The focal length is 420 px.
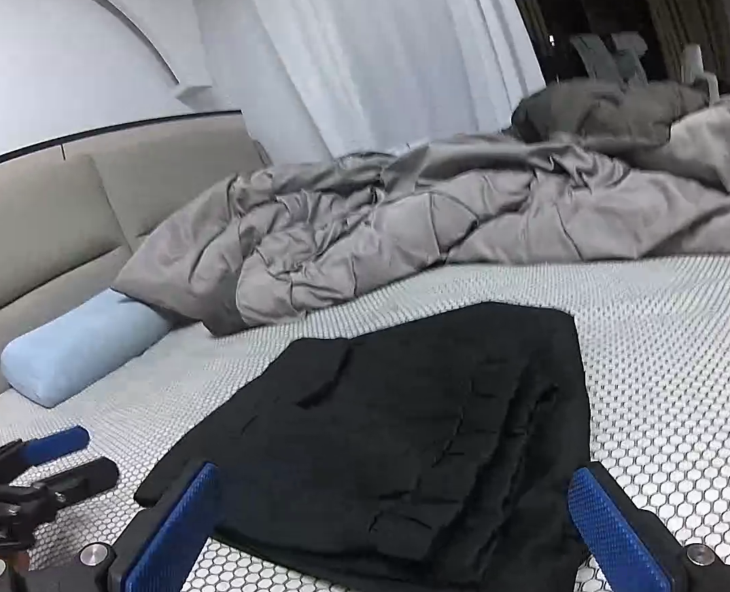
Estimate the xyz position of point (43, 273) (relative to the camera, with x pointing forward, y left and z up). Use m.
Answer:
(0.962, 0.948, 0.097)

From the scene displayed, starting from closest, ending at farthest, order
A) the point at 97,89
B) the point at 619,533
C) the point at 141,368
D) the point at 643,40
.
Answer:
the point at 619,533, the point at 141,368, the point at 97,89, the point at 643,40

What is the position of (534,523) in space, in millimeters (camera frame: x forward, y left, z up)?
(153, -75, -99)

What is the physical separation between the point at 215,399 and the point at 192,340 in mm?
361

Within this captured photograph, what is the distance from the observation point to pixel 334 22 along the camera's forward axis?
1.681 metres

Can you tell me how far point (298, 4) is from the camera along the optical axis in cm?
167.4

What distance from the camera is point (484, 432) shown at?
8.03 inches

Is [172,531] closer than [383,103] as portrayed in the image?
Yes

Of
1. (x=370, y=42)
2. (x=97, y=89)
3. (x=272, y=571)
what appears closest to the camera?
(x=272, y=571)

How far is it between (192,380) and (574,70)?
366.5 cm

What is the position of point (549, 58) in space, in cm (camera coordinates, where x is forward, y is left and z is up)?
(284.2, -148.7, 205.4)

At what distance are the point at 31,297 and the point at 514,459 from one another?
1.266 m

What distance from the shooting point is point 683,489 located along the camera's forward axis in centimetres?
14.7

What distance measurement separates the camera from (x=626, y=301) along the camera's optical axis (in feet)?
1.200

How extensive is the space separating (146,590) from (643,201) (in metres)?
0.622

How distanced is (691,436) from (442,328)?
0.681ft

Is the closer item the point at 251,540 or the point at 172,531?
the point at 172,531

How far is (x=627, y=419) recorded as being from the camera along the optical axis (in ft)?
0.707

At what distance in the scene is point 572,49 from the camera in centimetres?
279.1

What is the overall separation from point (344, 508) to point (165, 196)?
5.015 feet

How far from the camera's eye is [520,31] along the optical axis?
137.9 cm

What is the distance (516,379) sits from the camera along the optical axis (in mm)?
233

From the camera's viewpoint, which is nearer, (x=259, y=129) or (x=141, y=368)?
(x=141, y=368)
